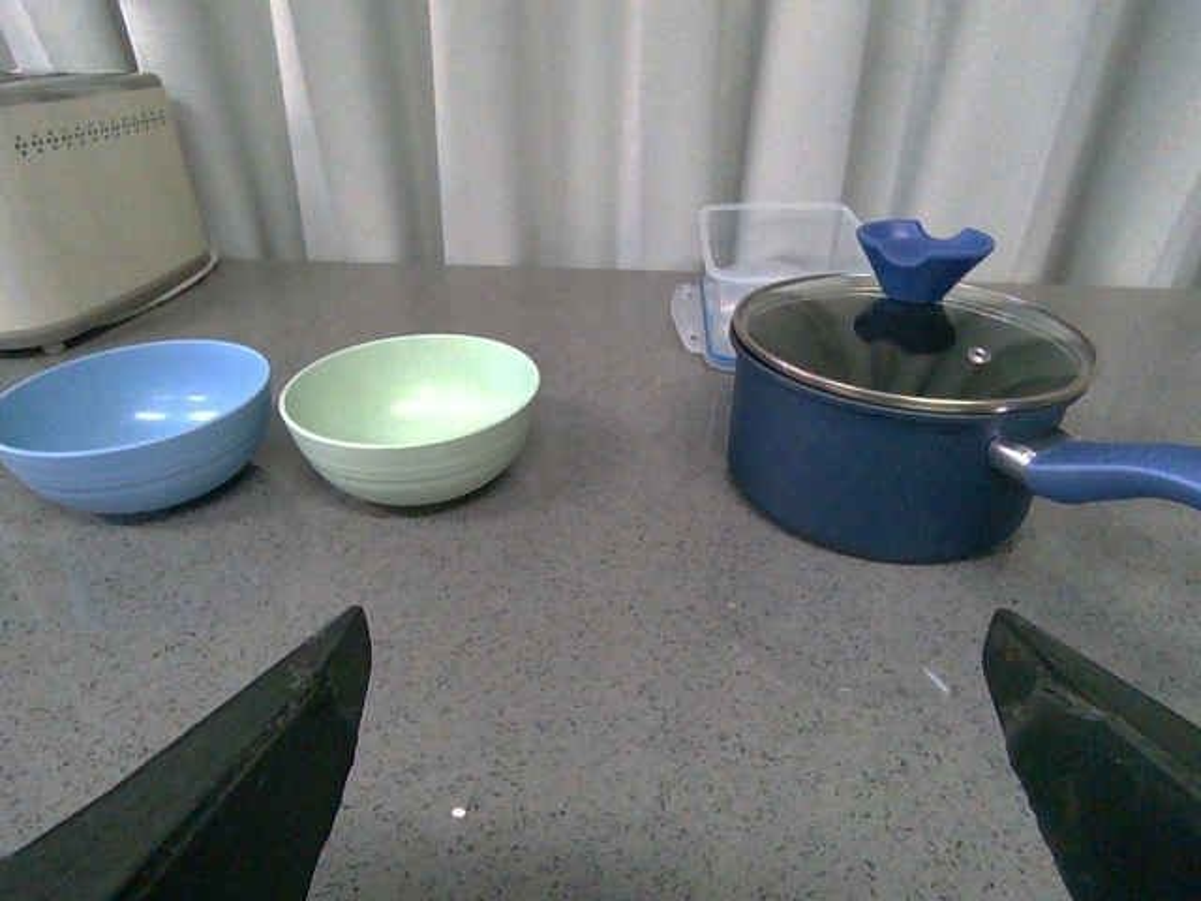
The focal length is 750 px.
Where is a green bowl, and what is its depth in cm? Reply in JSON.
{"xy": [410, 421], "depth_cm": 45.1}
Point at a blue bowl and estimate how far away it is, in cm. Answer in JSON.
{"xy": [89, 417], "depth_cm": 42.0}
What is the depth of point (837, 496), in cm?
34.4
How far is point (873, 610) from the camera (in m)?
0.328
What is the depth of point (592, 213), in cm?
75.6
